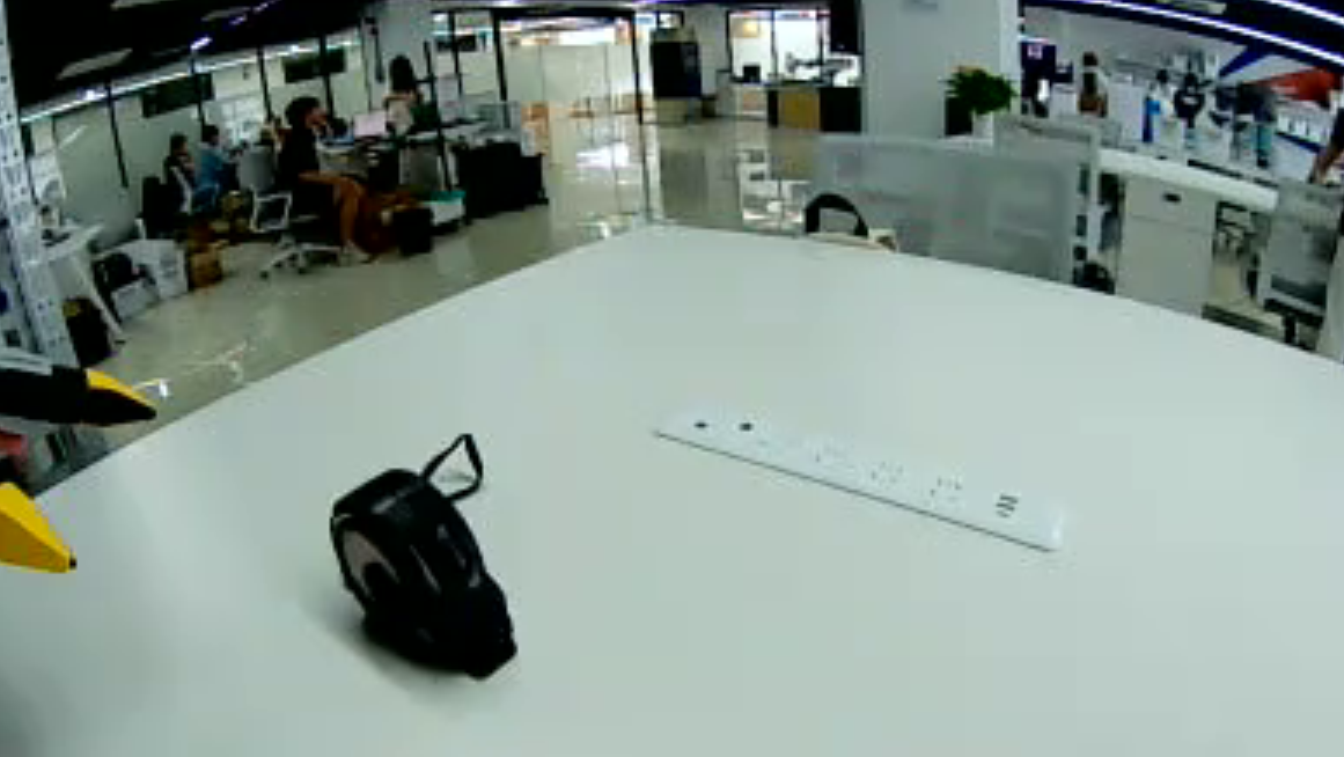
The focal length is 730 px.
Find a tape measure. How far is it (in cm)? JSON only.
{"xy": [411, 557], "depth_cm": 32.6}
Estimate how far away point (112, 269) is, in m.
3.78
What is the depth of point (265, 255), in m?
4.56
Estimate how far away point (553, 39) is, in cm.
538.0
